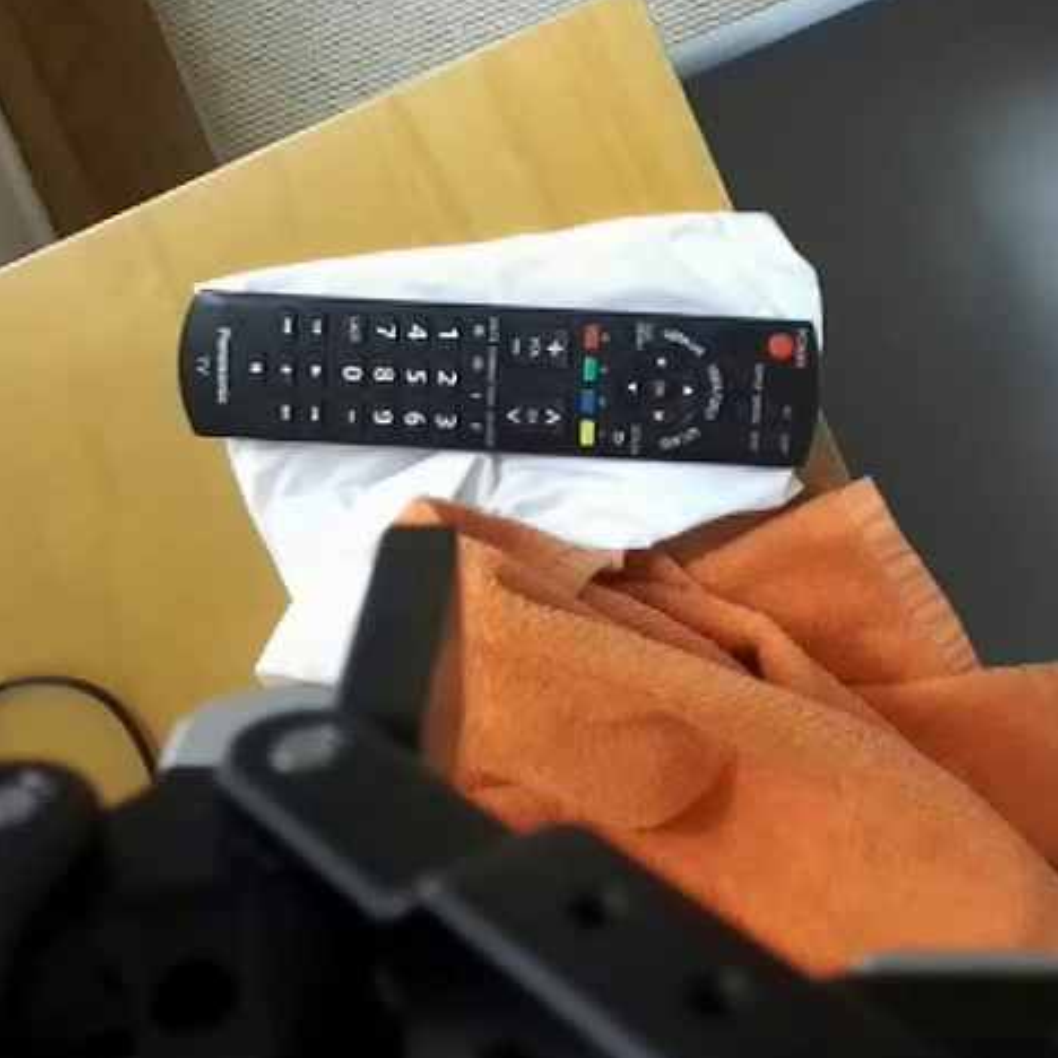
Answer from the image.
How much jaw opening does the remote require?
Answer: Approximately 0.049 m.
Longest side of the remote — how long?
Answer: Approximately 0.213 m.
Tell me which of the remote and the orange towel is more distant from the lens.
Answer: The remote.
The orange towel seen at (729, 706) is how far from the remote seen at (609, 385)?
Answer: Approximately 0.132 m.
